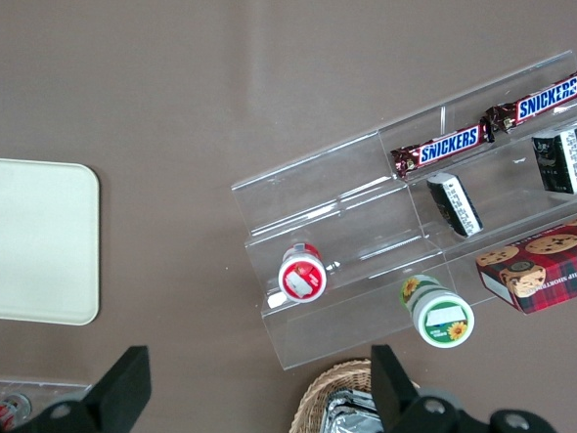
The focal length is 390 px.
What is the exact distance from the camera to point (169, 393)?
25.00 inches

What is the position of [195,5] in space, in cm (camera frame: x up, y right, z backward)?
(29.6, -13.1, -54.6)

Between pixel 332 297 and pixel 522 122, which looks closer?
pixel 522 122

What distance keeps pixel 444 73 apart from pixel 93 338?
670 millimetres

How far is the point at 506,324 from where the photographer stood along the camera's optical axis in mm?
587

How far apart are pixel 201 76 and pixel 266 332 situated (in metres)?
0.400

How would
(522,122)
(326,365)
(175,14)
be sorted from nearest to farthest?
(522,122) < (175,14) < (326,365)

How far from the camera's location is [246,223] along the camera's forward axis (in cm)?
58.7

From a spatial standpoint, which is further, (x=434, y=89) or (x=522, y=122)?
(x=434, y=89)

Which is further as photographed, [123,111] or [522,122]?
[123,111]

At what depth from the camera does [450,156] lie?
1.622ft

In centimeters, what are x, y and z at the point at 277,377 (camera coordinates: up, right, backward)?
(-25.8, -1.8, -62.2)

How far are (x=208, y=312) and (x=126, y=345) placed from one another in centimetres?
14.5

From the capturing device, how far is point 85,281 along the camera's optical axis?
61.2 centimetres

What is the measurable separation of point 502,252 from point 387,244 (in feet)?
0.612

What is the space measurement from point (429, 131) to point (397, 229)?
148mm

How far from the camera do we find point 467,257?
1.522ft

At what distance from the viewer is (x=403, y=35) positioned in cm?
54.1

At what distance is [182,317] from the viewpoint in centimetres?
61.4

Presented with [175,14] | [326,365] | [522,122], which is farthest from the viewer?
[326,365]

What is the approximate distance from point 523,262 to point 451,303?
0.304 feet

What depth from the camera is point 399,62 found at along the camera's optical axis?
0.546m

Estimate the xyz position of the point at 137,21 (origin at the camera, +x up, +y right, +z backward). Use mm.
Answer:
(278, -214, -554)
